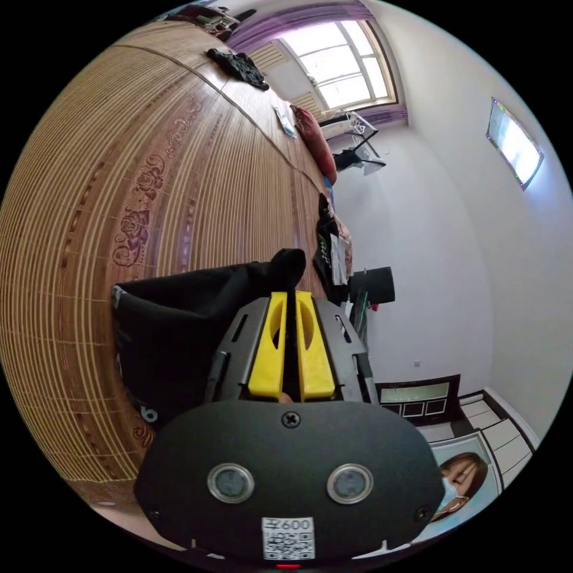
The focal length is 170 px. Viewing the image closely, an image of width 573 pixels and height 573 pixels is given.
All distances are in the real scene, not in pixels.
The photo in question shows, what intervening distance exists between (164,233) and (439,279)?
627.2cm

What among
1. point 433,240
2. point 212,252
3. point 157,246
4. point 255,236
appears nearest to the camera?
point 157,246

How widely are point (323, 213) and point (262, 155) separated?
954 mm

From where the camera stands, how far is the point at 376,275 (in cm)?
401.7

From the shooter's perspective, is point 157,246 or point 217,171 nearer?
point 157,246

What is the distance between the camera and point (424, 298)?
4342mm

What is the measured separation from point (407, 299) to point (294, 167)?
5.125 m

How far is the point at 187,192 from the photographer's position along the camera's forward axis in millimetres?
498

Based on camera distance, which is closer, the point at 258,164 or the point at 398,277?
the point at 258,164

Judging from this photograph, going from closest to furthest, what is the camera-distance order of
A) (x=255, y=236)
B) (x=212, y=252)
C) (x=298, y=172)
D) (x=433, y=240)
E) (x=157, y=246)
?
1. (x=157, y=246)
2. (x=212, y=252)
3. (x=255, y=236)
4. (x=298, y=172)
5. (x=433, y=240)

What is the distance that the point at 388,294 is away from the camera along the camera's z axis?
3.810 m

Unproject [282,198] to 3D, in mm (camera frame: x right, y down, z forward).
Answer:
(-53, -692, 1123)

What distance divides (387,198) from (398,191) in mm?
526

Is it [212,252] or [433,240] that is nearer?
[212,252]

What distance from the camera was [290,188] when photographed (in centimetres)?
126.2

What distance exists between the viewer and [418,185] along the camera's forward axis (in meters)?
4.100

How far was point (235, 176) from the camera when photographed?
0.729 meters

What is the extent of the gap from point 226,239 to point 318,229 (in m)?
1.154

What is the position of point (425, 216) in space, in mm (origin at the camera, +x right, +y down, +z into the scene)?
(4441, -2512, 4125)

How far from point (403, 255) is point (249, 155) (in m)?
5.432

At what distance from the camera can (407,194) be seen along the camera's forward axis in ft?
14.197

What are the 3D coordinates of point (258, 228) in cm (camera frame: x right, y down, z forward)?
(-16.9, -34.3, 85.5)

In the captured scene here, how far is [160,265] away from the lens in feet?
1.358
